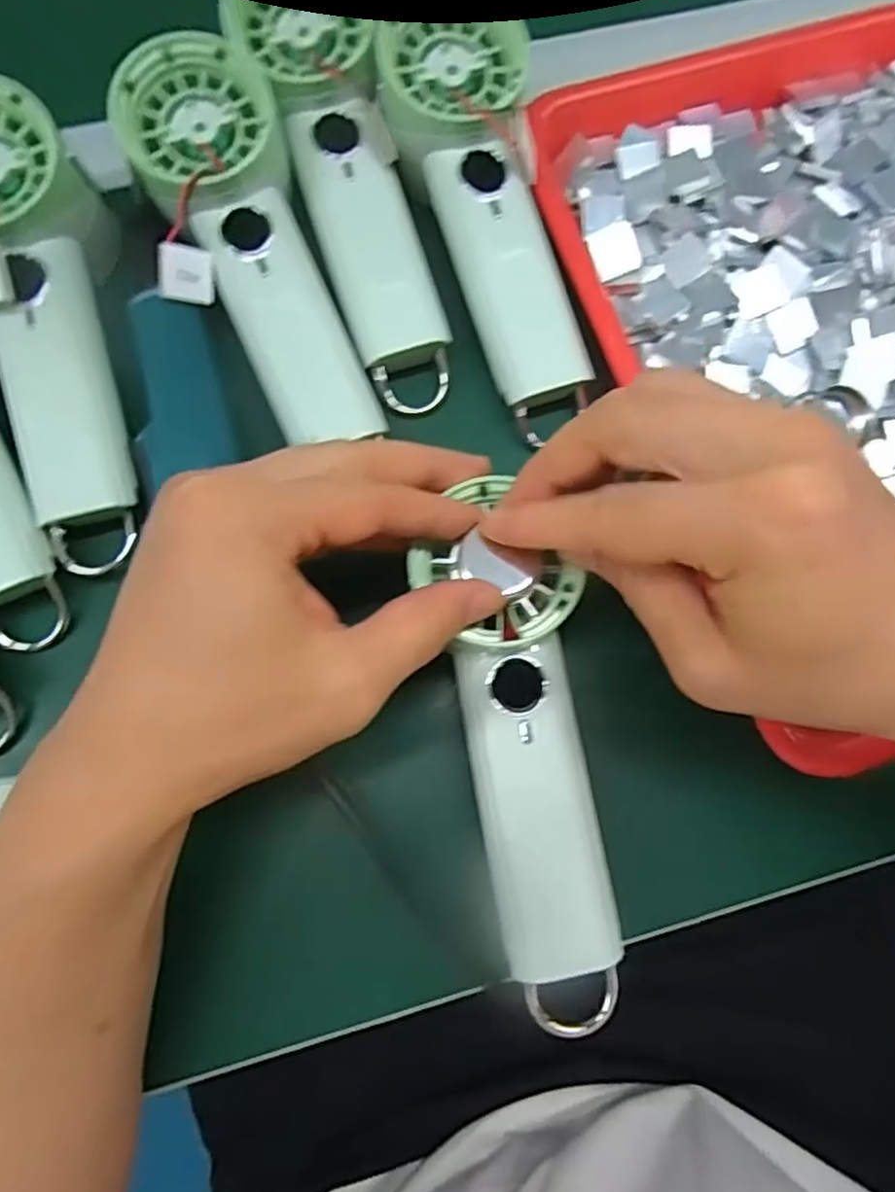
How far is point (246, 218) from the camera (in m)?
0.270
